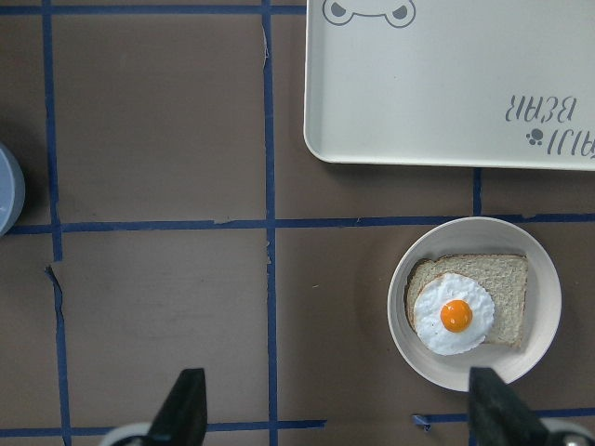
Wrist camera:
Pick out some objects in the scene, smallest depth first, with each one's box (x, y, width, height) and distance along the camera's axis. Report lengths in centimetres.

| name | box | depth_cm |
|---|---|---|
| light blue bowl | [0, 143, 25, 93] | 44.6 |
| fried egg | [414, 273, 81, 82] | 47.7 |
| bread slice | [404, 255, 124, 92] | 49.2 |
| white tray | [304, 0, 291, 170] | 49.6 |
| white bowl | [388, 217, 174, 174] | 49.6 |

